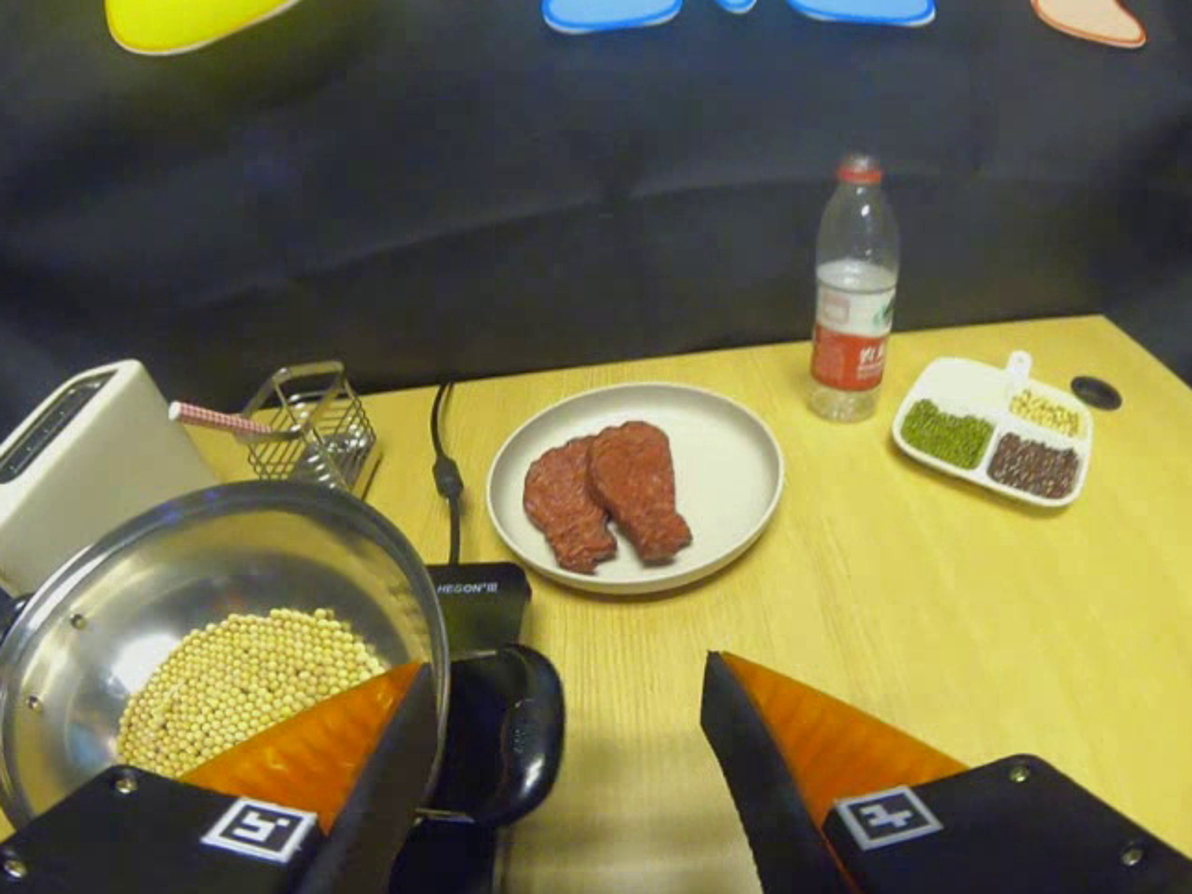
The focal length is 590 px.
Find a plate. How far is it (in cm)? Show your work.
Location: (733, 440)
Edge pixels: (488, 487), (783, 487)
Span in pixels = 783 - 488 = 295 px
Real span: about 21.1 cm
Depth = focal length * real span / span in pixels = 590 * 21.1 / 295 = 42.2 cm
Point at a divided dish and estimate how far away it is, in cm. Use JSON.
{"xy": [994, 429], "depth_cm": 37.6}
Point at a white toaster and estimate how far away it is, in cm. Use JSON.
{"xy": [71, 468], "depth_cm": 27.7}
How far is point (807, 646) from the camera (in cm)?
30.1
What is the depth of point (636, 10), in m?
0.368
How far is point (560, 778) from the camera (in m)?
0.265
